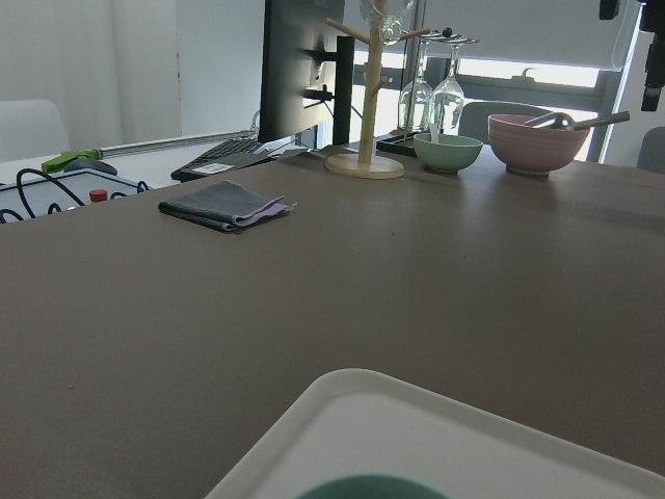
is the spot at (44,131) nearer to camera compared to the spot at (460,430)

No.

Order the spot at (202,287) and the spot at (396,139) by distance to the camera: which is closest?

The spot at (202,287).

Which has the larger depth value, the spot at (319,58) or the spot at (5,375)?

The spot at (319,58).

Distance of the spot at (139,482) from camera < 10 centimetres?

No.

